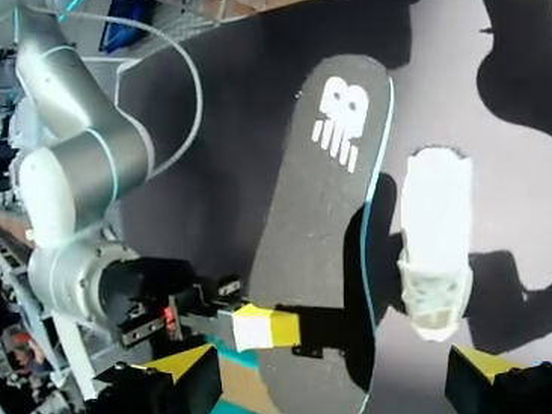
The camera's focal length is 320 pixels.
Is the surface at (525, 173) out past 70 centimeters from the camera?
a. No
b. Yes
a
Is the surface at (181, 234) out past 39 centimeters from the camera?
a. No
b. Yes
b
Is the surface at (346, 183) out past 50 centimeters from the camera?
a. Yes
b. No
b
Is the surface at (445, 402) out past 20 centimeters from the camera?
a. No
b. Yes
b
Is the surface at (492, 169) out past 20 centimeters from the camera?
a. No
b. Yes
b
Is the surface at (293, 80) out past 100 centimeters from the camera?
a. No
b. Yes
a
